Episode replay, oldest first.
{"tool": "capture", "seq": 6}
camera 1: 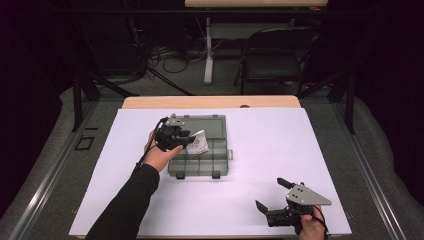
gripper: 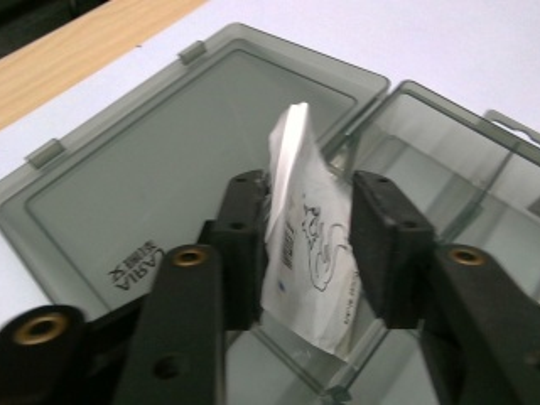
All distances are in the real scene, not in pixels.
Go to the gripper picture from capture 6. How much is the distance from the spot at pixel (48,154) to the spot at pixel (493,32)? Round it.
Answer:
0.32 metres.
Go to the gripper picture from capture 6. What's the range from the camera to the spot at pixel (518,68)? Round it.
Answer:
0.25 metres.
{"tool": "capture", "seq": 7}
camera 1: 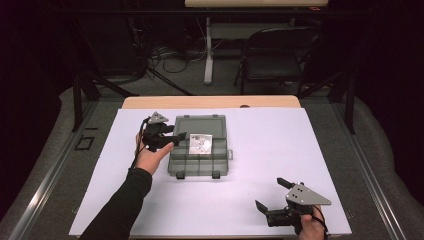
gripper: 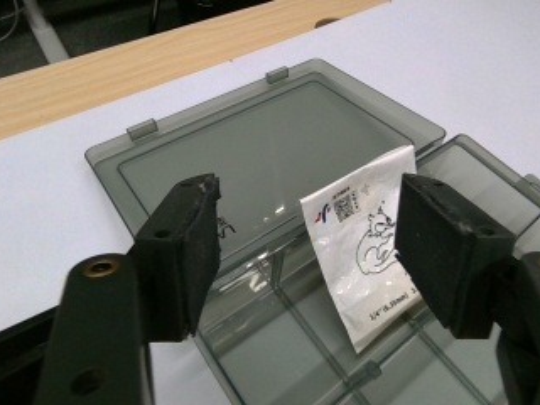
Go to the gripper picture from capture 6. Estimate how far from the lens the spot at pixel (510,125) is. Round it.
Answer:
0.18 metres.
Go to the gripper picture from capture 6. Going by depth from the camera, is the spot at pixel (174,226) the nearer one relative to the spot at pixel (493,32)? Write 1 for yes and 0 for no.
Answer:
1
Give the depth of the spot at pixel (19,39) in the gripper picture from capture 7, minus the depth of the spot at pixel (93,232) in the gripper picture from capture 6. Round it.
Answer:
1.17 metres.
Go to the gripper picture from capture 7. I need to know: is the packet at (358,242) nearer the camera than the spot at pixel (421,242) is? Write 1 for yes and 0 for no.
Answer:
0
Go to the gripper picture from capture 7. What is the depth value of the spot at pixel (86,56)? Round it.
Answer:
0.34 metres.
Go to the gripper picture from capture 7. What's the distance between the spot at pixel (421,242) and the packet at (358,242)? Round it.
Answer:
0.09 metres.
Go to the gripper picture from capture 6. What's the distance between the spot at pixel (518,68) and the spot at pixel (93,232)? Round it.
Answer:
0.30 metres.
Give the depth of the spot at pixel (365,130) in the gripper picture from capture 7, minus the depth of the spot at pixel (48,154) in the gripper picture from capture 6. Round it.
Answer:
0.05 metres.
